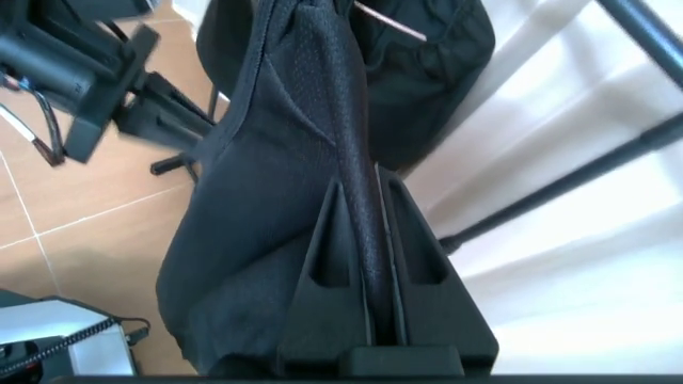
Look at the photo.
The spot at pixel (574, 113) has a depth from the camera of 0.52 m.
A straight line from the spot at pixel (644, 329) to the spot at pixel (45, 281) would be 1.37 m long.
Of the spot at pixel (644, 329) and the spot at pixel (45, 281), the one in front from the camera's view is the spot at pixel (644, 329).
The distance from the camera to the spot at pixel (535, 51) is 0.51 m.
